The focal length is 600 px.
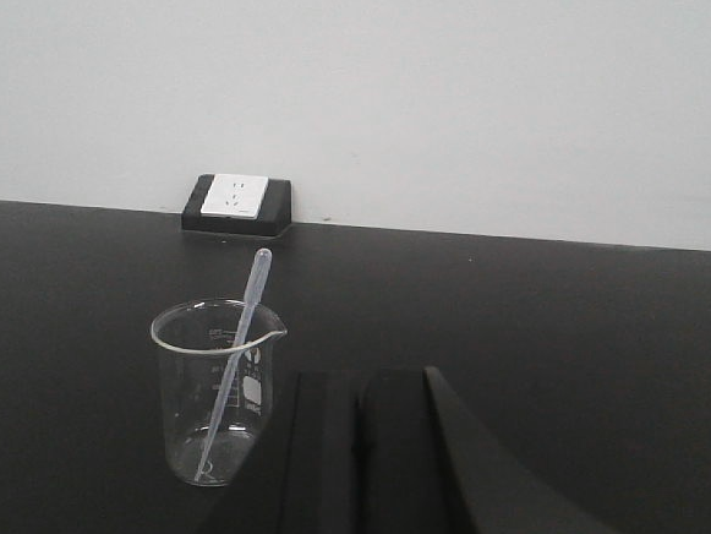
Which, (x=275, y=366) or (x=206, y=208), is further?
(x=206, y=208)

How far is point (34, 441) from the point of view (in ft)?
1.318

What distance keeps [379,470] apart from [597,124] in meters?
0.854

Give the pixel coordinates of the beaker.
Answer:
(215, 388)

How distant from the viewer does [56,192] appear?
100.1 cm

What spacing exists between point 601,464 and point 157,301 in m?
0.441

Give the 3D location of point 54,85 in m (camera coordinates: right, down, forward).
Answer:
(-0.466, -0.283, 0.940)

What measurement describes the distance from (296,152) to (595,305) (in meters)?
0.489

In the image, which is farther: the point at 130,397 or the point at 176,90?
the point at 176,90

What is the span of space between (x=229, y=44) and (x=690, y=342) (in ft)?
2.321

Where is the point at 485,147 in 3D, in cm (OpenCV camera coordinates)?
(18.8, -17.4, 87.3)

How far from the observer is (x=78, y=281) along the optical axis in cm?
67.9

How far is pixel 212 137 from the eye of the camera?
930mm

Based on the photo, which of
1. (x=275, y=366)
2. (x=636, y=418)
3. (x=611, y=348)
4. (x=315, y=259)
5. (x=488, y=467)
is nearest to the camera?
(x=488, y=467)

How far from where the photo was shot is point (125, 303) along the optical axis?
0.622m

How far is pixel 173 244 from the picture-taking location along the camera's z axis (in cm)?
81.8

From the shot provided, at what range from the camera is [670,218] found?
0.869m

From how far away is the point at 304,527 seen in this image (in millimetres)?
75
